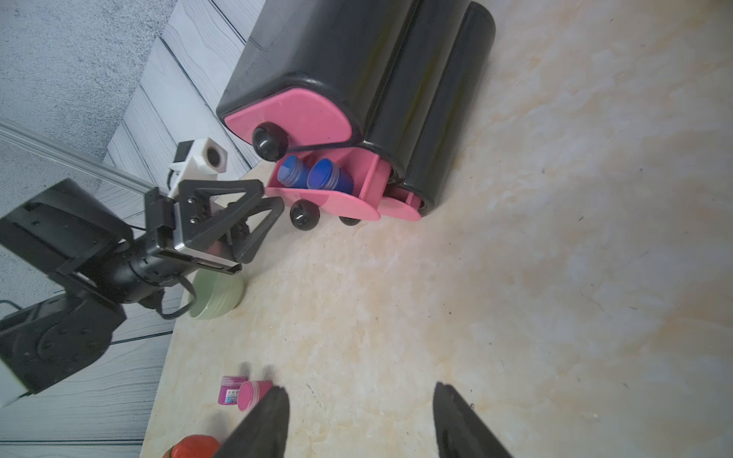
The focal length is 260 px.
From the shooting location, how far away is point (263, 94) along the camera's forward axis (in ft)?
0.621

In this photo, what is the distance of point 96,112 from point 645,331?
87.5cm

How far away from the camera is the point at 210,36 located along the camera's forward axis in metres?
0.429

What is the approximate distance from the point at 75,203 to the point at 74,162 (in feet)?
1.890

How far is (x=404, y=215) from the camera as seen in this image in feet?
0.884

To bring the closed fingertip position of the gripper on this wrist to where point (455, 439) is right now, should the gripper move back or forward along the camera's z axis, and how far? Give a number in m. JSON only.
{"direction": "back", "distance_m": 0.022}

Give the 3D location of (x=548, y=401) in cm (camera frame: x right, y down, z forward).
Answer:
(12.6, 10.0, 17.2)

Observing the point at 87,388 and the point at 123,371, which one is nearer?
the point at 87,388

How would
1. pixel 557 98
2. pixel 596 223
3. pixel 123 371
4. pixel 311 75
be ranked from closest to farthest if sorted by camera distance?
pixel 311 75 → pixel 596 223 → pixel 557 98 → pixel 123 371

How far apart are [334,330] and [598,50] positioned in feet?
1.174

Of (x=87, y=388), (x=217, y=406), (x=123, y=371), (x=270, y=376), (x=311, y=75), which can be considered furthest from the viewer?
(x=123, y=371)

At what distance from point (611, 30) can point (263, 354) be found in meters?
0.510

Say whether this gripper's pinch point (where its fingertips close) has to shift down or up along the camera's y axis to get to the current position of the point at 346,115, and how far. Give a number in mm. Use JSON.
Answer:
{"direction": "up", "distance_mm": 131}

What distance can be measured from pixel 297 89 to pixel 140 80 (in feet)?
1.743

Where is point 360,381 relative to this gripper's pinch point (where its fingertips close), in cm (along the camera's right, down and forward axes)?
(-0.2, 8.4, 16.9)

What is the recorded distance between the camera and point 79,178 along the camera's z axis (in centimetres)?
61.6

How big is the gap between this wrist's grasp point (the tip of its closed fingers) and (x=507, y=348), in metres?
0.152

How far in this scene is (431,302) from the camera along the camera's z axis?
245 millimetres

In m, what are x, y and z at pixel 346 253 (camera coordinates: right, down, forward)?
(-0.020, 0.014, 0.337)

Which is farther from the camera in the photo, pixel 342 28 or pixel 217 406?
pixel 217 406

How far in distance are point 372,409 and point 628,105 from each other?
31.9 cm

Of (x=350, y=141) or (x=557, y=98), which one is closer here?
(x=350, y=141)

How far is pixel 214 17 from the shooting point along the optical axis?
40.9cm

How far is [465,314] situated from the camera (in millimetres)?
222

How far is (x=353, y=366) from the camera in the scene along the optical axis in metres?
0.276

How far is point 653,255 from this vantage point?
0.536 ft

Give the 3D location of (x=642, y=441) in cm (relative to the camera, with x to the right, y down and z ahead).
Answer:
(15.8, 10.4, 14.3)
